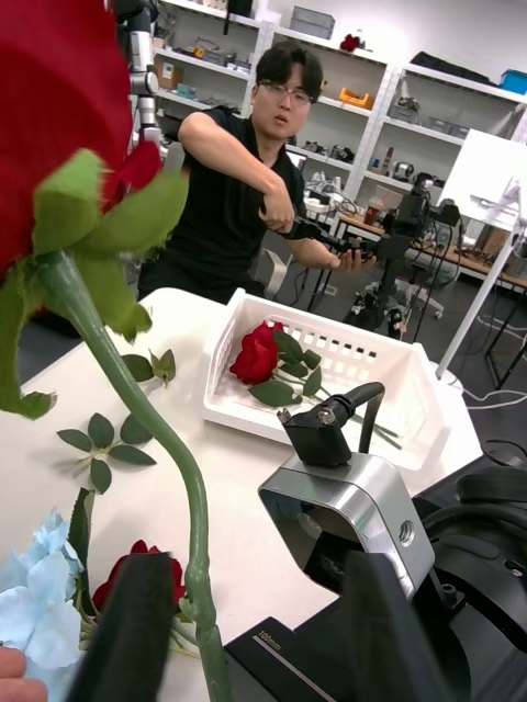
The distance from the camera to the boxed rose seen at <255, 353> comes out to 701 mm.
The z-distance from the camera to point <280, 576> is 461 mm.
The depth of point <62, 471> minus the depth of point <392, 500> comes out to 389 mm.
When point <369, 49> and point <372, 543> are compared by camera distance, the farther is point <369, 49>.
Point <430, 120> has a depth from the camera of 3883 mm.
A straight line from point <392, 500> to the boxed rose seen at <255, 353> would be 591 mm long.
